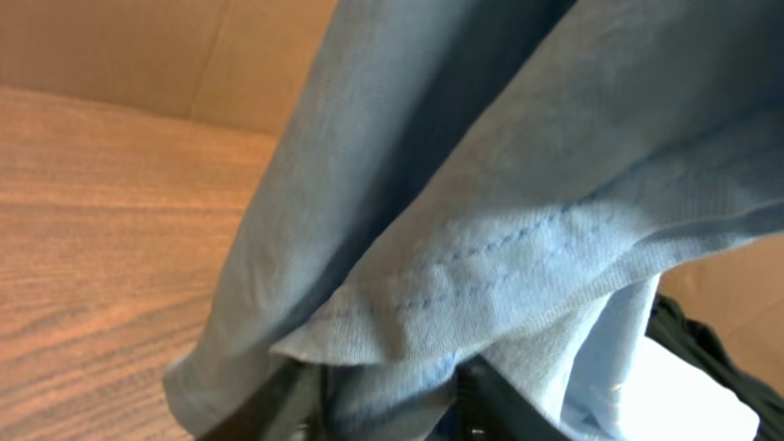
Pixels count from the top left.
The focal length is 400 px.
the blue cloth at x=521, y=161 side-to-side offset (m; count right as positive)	0.021
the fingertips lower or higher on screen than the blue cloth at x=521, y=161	lower
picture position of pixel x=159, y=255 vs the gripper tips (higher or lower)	higher
